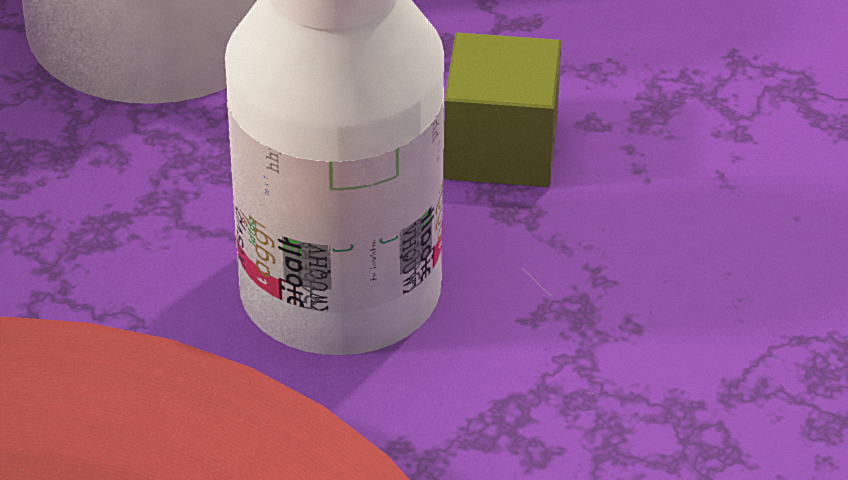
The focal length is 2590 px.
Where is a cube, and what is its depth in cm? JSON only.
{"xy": [501, 109], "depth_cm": 66.0}
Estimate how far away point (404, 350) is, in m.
0.633
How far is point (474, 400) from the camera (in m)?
0.621
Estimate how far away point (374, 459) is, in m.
0.577
